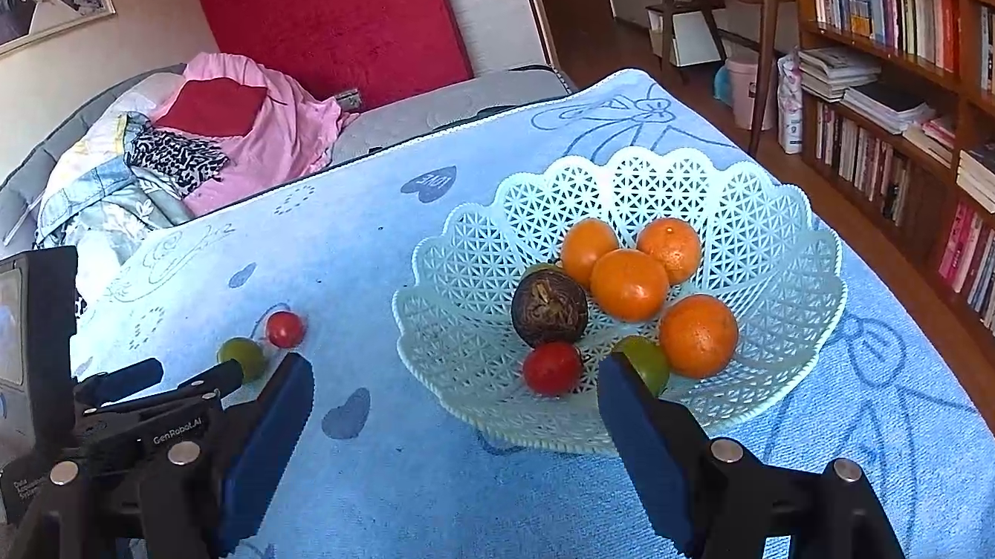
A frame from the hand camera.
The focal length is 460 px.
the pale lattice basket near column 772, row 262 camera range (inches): 7.7
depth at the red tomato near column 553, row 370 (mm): 198
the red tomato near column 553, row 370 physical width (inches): 1.1
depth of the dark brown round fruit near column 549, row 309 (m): 0.214
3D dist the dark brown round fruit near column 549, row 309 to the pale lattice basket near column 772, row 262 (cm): 12.3
